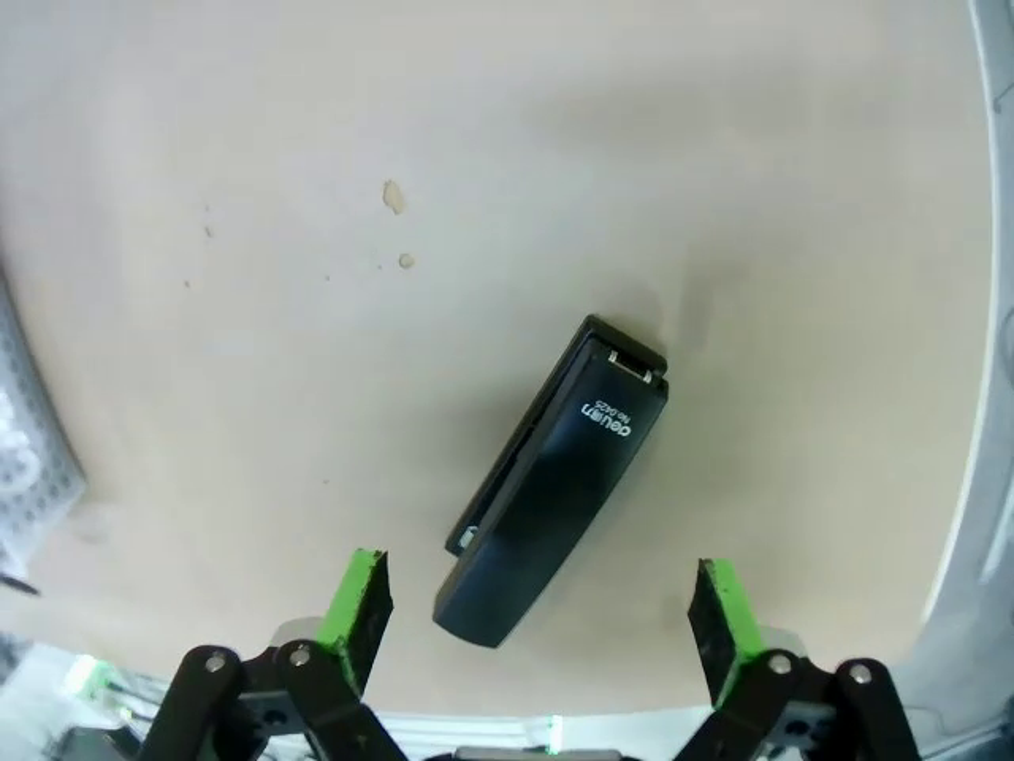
Next: overall length of the stapler at (553, 478). (in centimeters)
12.1 cm
